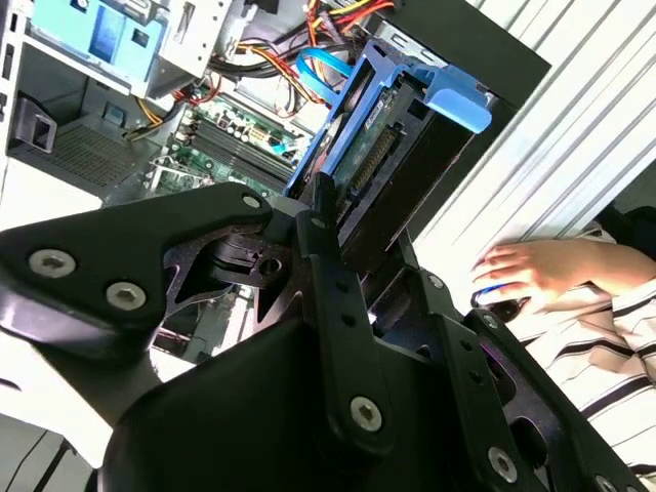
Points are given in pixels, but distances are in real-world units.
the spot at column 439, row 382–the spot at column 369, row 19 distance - 10.5 inches.
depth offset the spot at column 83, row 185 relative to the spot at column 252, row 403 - 11.8 inches.
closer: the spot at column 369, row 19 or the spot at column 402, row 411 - The spot at column 402, row 411.
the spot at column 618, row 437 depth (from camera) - 24.5 inches.
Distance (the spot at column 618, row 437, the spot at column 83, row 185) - 31.6 inches.
